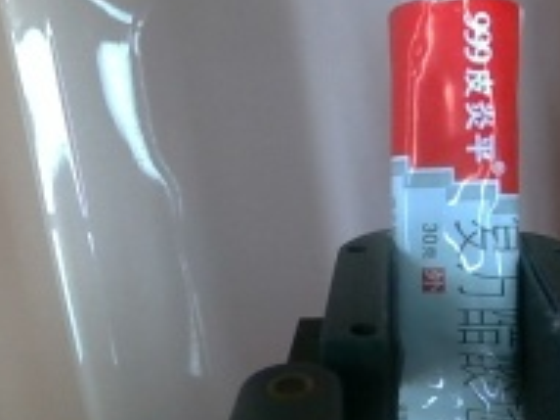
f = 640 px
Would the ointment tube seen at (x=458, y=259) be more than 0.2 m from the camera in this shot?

No.

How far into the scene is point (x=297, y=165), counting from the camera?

0.172 m.

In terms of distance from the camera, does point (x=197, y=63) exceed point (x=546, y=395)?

Yes.

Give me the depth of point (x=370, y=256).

0.095 m.

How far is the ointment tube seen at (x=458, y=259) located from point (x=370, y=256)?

0.013 m.

